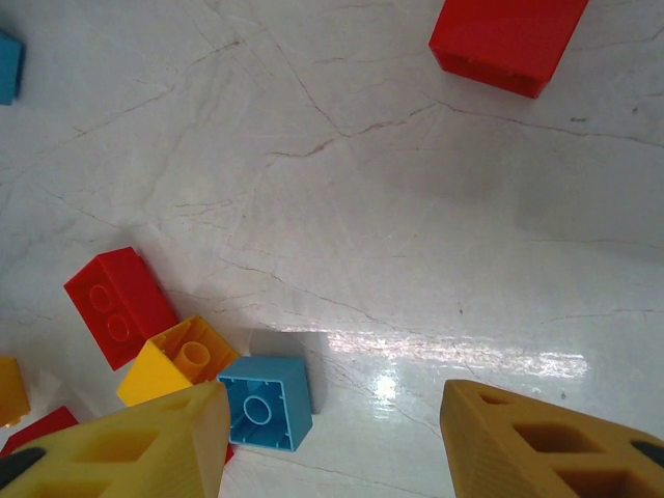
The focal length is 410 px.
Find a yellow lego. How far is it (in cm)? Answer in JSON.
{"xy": [188, 355], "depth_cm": 17.8}
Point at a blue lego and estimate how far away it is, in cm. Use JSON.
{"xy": [268, 389], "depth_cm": 16.8}
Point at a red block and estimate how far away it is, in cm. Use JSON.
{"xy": [120, 303], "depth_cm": 18.7}
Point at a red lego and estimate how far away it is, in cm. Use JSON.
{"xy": [60, 419], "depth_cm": 24.4}
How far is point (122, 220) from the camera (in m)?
0.201
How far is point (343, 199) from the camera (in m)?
0.156
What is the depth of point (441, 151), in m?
0.139
